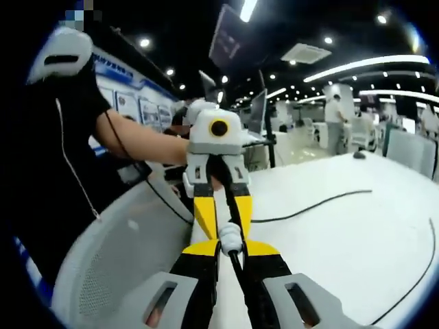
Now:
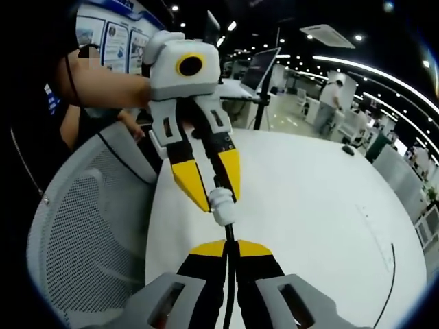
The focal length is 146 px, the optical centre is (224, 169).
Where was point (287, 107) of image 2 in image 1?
[300, 141]
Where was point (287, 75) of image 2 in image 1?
[290, 108]
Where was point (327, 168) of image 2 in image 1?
[341, 178]
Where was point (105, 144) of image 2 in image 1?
[152, 189]
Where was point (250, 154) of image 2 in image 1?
[270, 188]
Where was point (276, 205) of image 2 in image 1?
[298, 219]
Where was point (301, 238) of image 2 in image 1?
[325, 238]
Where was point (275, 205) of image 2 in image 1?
[297, 220]
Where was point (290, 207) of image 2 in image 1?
[311, 218]
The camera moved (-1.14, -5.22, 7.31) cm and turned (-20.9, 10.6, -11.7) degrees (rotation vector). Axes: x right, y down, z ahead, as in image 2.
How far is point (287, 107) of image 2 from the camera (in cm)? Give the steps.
In image 1: (300, 141)
Lens distortion: too large to triangulate
Estimated depth ~ 458.5 cm
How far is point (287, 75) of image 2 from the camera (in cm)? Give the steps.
In image 1: (290, 108)
Lens distortion: too large to triangulate
Estimated depth ~ 454.2 cm
